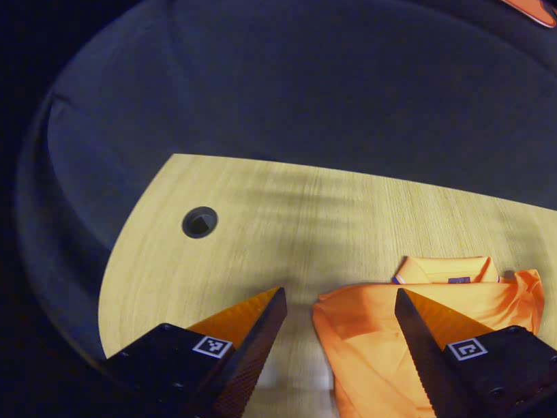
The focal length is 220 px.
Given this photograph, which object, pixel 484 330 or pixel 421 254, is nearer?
pixel 484 330

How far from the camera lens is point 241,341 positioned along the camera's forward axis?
3.05 inches

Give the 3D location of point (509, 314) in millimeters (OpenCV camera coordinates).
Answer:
(306, 183, 138)

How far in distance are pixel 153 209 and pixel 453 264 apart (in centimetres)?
45.5

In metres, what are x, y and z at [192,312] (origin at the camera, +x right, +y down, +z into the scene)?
(-0.112, 0.136, 0.221)

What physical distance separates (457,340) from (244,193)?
30.4cm

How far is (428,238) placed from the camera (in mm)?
244

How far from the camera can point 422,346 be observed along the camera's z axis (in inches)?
2.64

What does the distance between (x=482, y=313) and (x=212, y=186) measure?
435 mm

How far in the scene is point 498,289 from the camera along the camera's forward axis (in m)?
0.170

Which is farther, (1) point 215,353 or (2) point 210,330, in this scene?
(2) point 210,330

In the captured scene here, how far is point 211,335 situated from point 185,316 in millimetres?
182

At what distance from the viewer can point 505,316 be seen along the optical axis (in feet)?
0.450

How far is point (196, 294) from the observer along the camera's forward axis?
9.21 inches

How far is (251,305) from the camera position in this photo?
0.117 metres

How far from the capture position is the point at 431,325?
7.1cm
